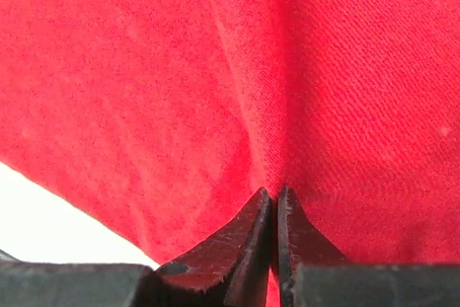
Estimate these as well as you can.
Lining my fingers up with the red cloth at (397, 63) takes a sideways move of 45 millimetres to the right.
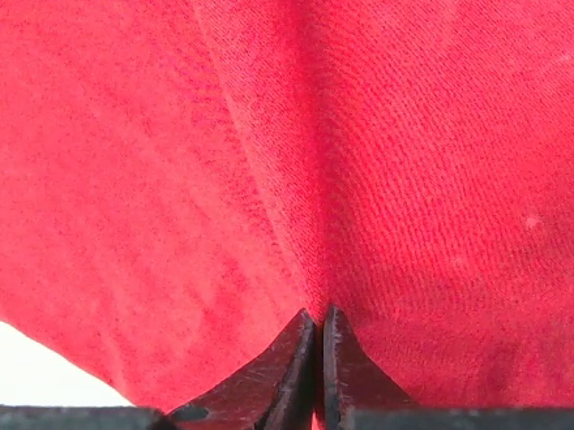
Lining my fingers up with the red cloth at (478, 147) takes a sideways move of 45 millimetres to the right.
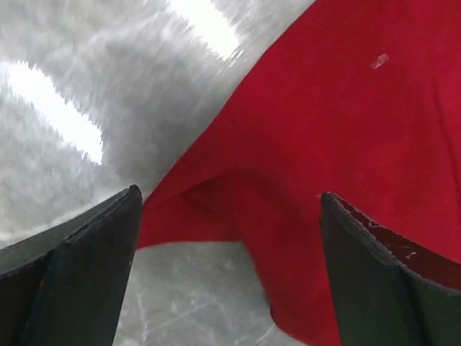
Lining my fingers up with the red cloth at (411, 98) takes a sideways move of 86 millimetres to the right.
